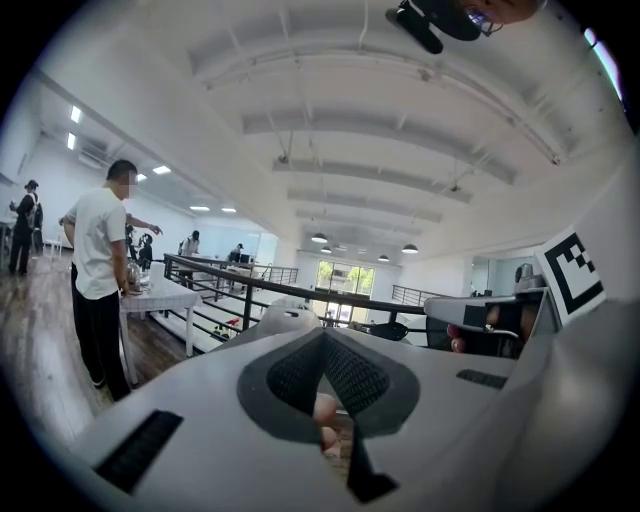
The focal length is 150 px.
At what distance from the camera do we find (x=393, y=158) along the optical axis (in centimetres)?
275.9

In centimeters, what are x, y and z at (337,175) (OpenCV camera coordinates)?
(40.0, -197.1, 356.1)

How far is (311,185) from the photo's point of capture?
4.520 m

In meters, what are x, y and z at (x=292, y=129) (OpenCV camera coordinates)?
(-0.510, -2.157, 2.164)

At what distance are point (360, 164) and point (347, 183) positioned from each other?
0.896 meters

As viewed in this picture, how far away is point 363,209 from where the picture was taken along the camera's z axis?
5303 millimetres

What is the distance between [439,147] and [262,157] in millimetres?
3744

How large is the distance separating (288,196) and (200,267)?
4.287 meters

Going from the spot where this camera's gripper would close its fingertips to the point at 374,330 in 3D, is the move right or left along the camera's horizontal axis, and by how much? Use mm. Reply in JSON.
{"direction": "right", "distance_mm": 435}

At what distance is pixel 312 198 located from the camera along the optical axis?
506.0 centimetres

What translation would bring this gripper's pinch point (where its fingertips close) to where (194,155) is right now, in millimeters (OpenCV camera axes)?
(-1865, -1479, 1456)

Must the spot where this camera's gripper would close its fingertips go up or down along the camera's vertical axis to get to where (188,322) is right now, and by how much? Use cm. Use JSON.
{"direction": "down", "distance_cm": 66.0}

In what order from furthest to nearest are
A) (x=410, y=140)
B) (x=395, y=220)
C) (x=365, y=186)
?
1. (x=395, y=220)
2. (x=365, y=186)
3. (x=410, y=140)

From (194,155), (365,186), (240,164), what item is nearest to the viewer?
(194,155)

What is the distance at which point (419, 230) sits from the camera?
5.868 metres

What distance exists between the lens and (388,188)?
12.741 ft

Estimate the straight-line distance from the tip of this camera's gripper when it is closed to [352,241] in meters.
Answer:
7.136

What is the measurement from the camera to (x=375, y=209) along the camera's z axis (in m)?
4.896

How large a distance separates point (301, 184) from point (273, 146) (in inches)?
69.95

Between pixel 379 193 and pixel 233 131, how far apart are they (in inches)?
160.81

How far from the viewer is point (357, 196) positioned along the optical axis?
15.872 ft

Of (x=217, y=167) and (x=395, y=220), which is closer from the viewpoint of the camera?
(x=217, y=167)

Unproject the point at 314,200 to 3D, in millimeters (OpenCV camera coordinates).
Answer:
(-253, -1830, 5067)

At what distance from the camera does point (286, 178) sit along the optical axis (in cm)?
426.4

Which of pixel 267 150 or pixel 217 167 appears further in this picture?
pixel 267 150

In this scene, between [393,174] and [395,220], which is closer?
[393,174]

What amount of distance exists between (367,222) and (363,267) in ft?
7.541
